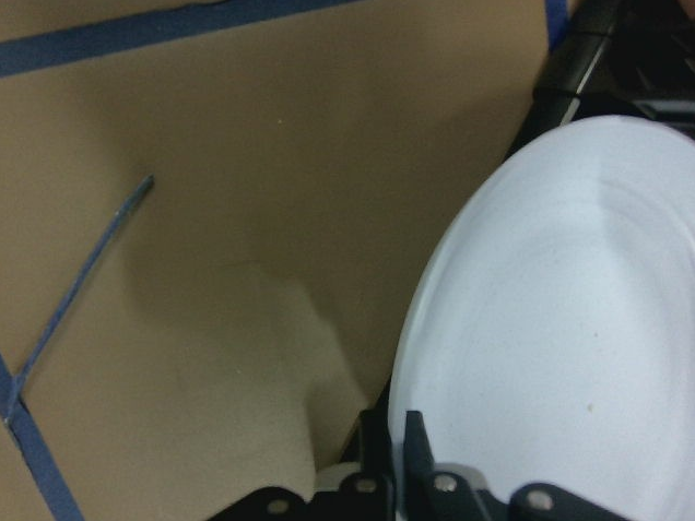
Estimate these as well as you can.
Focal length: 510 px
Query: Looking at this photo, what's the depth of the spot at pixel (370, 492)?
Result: Along the camera's viewing axis, the spot at pixel (370, 492) is 0.111 m out.
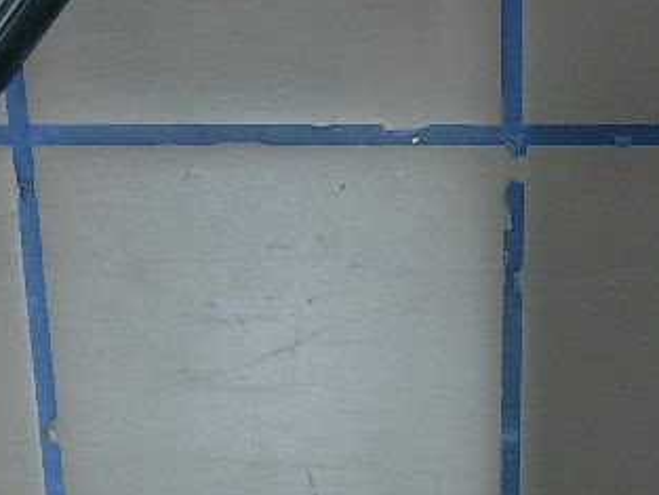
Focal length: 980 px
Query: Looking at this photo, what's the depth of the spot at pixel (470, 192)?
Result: Along the camera's viewing axis, the spot at pixel (470, 192) is 0.475 m out.
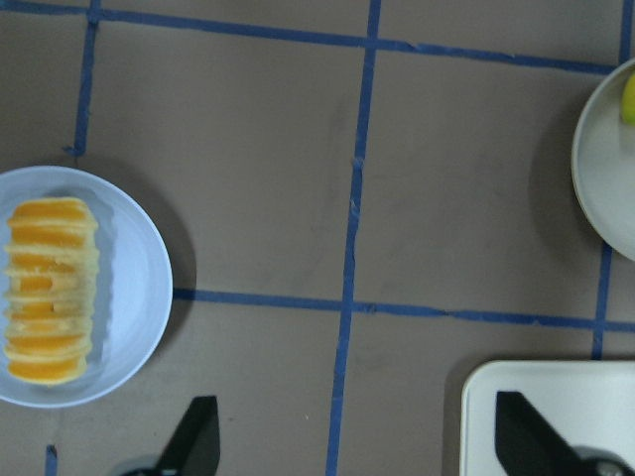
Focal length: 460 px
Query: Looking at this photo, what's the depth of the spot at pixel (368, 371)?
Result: Along the camera's viewing axis, the spot at pixel (368, 371) is 0.414 m out.
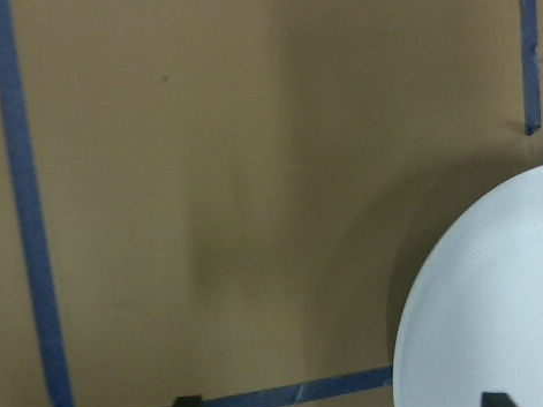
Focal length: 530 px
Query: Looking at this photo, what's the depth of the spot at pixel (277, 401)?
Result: Along the camera's viewing axis, the spot at pixel (277, 401) is 0.252 m out.
